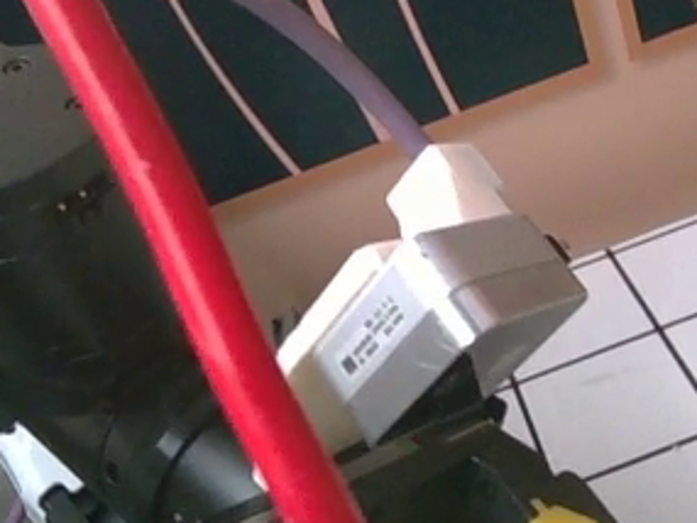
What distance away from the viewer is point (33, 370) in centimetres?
23.7

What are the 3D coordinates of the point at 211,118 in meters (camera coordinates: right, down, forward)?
(-0.095, -0.101, 0.702)

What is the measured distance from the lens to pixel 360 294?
0.637ft

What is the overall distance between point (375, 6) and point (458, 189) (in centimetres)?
50.9

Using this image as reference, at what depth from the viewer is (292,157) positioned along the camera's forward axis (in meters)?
0.722

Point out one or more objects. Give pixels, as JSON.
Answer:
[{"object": "red cable", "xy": [113, 120]}]

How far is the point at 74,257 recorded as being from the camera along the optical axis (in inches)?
8.66

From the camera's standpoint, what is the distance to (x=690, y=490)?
0.493 metres

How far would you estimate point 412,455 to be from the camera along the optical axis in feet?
0.696

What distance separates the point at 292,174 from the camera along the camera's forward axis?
0.728 m

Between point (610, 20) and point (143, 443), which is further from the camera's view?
point (610, 20)

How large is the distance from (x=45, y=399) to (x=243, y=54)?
1.540ft

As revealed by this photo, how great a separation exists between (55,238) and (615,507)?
1.246 ft

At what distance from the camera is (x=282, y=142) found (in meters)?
0.716

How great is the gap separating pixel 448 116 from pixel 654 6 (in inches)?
6.82

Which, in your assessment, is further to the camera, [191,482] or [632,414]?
[632,414]

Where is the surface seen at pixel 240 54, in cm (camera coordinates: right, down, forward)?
(-7.2, -14.3, 68.2)
